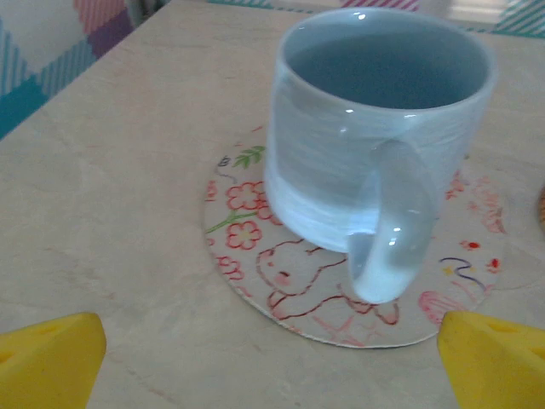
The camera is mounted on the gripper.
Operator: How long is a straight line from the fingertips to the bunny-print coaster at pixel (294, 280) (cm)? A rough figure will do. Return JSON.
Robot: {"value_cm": 8}
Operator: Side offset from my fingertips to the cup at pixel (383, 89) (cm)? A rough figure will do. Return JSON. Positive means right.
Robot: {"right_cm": 6}
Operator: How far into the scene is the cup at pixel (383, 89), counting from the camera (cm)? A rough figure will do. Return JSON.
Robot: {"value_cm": 18}
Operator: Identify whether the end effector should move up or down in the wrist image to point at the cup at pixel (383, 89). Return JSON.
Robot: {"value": "up"}
